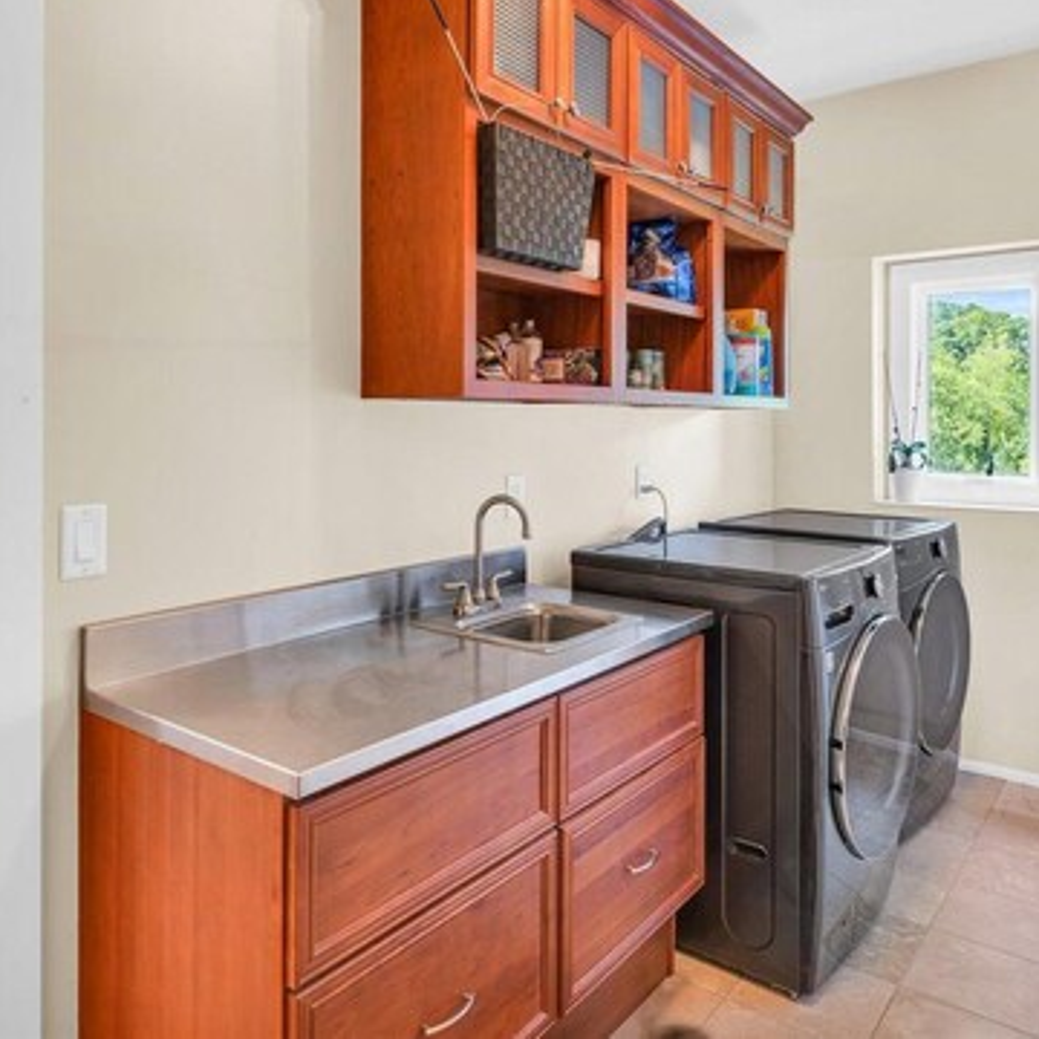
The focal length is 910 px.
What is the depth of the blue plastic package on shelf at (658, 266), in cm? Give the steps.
Edge pixels: (668, 217), (669, 300)
True span ≈ 22.4 cm
Span in pixels = √((669 − 668)² + (300 − 217)²) = 83 px
Depth = focal length × true span / span in pixels = 910 × 22.4 / 83 = 245.6 cm
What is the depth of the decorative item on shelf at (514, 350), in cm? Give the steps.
Edge pixels: (475, 350), (544, 350)
True span ≈ 15.4 cm
Span in pixels = 544 − 475 = 69 px
Depth = focal length × true span / span in pixels = 910 × 15.4 / 69 = 203.1 cm
